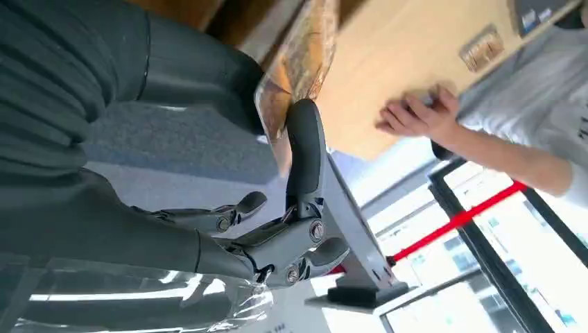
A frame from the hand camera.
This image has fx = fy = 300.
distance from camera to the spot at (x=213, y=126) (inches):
58.4
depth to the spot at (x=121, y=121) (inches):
49.1
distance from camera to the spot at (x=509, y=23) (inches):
18.1
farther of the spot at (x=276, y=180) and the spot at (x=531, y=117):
spot at (x=276, y=180)
